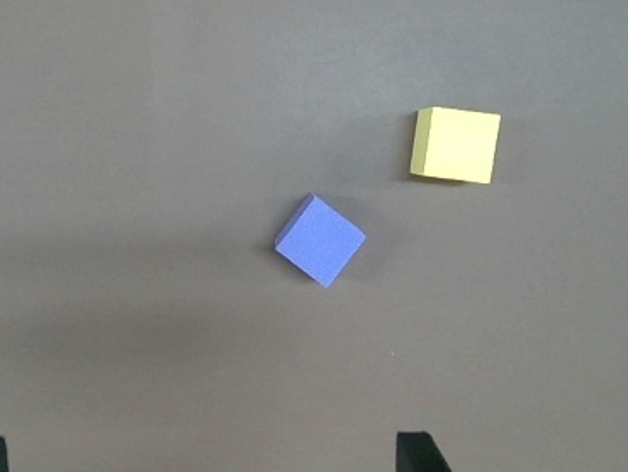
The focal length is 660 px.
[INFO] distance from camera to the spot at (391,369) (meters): 0.684
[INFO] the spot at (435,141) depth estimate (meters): 0.594
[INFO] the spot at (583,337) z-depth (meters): 0.692
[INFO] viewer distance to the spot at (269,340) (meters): 0.672
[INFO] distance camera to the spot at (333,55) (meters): 0.634
